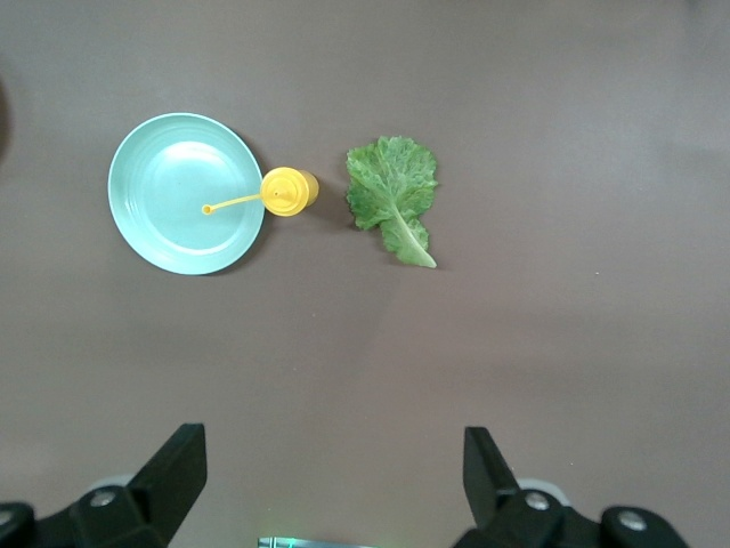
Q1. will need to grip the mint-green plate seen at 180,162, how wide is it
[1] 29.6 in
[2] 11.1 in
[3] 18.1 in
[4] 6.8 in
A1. 4

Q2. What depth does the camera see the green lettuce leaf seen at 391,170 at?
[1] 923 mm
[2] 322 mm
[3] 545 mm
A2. 3

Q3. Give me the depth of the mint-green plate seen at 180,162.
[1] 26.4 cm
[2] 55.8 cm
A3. 2

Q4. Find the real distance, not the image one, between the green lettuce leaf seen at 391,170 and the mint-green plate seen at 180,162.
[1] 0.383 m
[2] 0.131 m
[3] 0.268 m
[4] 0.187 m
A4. 3

